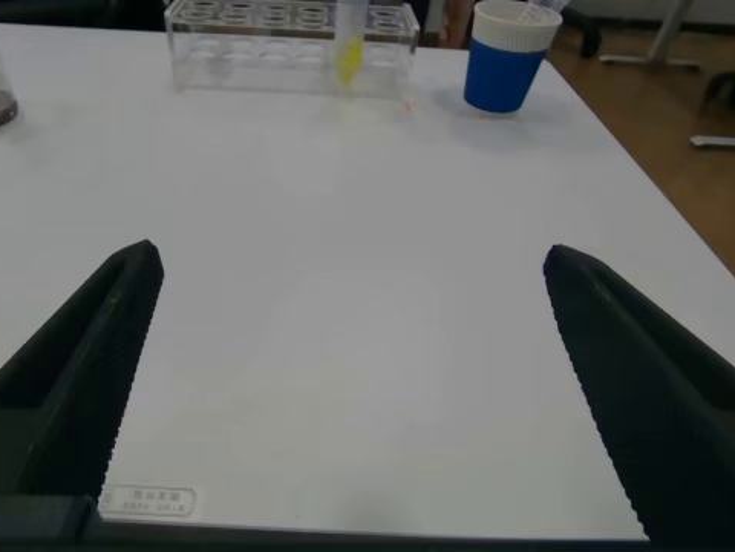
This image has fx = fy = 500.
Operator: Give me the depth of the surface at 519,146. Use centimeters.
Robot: That's 47.5 cm.
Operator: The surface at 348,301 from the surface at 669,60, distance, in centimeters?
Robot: About 327.1 cm.
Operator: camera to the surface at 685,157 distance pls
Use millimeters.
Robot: The camera is 2089 mm from the surface at 685,157.
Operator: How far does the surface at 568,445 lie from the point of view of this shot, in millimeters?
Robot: Around 252 mm.
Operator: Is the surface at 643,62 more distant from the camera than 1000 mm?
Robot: yes
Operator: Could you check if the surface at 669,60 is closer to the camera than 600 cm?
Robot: yes
